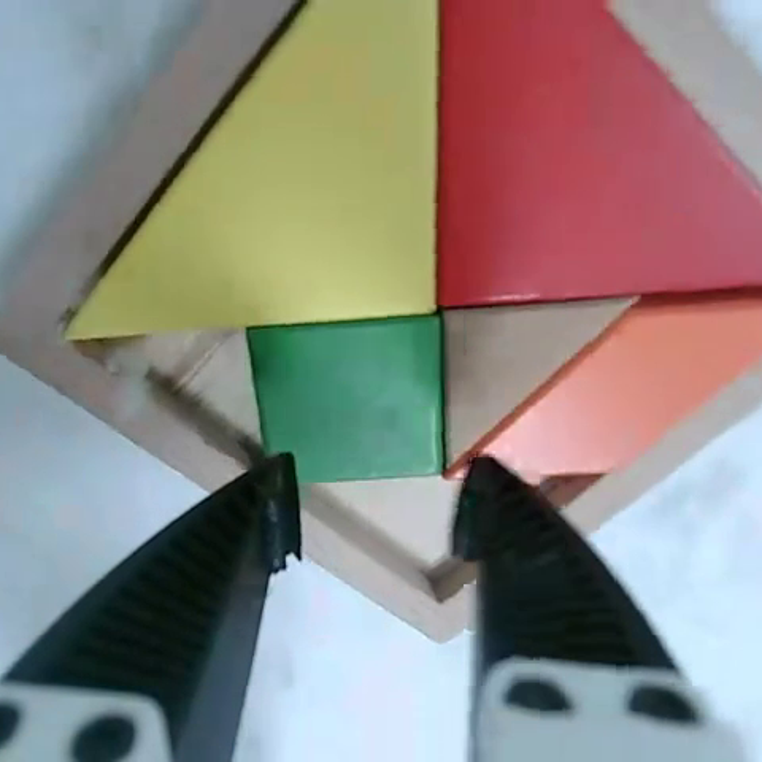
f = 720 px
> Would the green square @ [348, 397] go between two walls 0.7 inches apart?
No.
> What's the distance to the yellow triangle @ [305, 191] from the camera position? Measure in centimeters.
The depth is 13.3 centimeters.
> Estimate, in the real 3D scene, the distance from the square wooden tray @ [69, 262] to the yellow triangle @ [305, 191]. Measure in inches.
Best guess: 1.9 inches.
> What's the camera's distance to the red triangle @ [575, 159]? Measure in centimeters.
Roughly 13.4 centimeters from the viewpoint.
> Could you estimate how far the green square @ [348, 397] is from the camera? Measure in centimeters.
Maybe 15.5 centimeters.
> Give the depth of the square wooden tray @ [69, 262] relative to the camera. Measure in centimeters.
Close to 14.3 centimeters.
